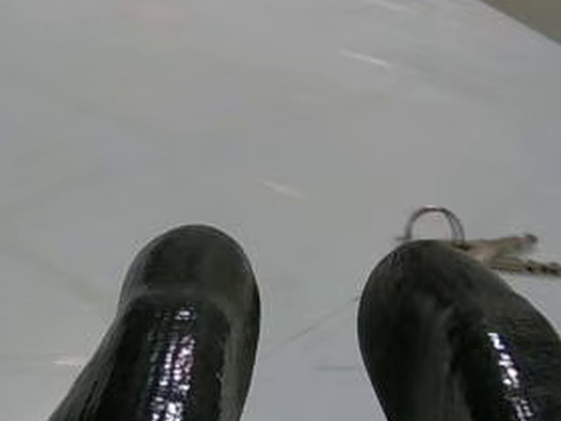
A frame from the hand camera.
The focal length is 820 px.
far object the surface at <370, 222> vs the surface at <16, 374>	surface at <370, 222>
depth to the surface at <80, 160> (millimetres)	324
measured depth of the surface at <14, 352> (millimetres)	211
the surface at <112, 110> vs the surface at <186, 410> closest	surface at <186, 410>
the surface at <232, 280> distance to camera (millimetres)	89
